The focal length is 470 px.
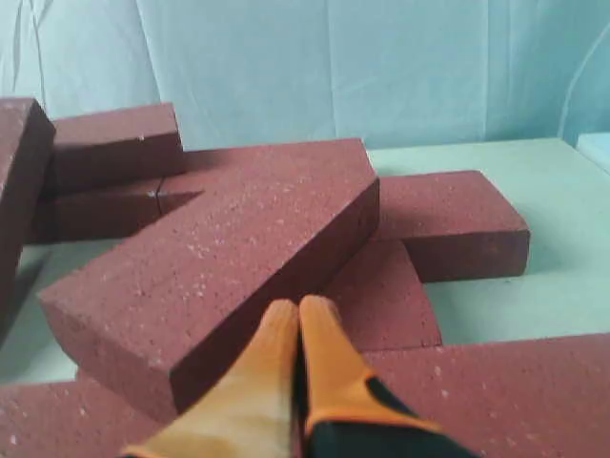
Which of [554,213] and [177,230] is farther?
[554,213]

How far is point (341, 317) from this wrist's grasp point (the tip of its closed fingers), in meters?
0.213

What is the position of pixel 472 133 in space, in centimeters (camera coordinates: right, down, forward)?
(25.1, -11.1, 70.0)

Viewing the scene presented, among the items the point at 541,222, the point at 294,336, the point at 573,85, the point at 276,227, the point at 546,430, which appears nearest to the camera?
the point at 294,336

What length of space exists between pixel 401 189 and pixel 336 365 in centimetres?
40.7

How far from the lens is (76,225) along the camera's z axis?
0.518m

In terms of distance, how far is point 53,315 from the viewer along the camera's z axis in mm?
290

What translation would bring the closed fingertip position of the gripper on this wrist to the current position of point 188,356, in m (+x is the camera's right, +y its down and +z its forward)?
(-0.058, 0.043, 0.119)

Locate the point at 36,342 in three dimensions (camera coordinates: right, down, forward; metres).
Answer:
(-0.218, 0.109, 0.388)

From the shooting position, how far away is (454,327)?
0.378 m

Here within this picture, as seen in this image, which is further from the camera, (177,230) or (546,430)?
(177,230)

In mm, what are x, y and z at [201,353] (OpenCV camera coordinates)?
(-53, 76, 247)

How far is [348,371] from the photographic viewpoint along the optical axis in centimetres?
8.3

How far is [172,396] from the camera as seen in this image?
9.34 inches

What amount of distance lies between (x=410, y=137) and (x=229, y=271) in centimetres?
48.5

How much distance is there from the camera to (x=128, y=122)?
1.812 feet

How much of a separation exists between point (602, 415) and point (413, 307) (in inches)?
4.86

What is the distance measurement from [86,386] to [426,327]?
217 mm

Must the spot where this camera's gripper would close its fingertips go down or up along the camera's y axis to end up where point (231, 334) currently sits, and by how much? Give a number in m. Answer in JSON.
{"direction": "down", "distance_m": 0.039}

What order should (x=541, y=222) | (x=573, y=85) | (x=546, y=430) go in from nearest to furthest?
(x=546, y=430)
(x=541, y=222)
(x=573, y=85)

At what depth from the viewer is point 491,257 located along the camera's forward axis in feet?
1.367

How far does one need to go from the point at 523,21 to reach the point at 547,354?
50.4 centimetres

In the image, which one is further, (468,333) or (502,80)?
(502,80)

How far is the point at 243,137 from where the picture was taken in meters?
0.720

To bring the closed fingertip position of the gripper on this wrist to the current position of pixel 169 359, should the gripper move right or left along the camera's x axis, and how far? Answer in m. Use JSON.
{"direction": "left", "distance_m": 0.066}

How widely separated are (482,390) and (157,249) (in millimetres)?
220

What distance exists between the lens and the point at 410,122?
0.696 metres
